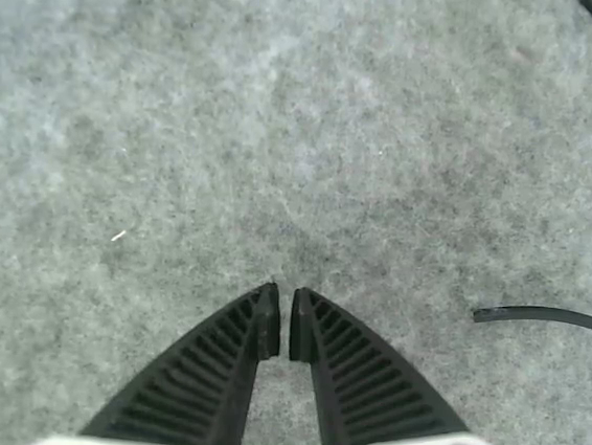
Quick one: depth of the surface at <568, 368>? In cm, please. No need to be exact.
16 cm.
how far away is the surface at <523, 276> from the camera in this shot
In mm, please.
Roughly 158 mm from the viewpoint.
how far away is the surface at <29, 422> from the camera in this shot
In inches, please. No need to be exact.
Roughly 5 in.
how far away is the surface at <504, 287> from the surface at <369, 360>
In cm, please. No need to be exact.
About 8 cm, straight-line.
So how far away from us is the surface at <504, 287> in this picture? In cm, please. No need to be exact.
Around 16 cm.
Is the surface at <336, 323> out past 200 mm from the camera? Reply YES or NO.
NO
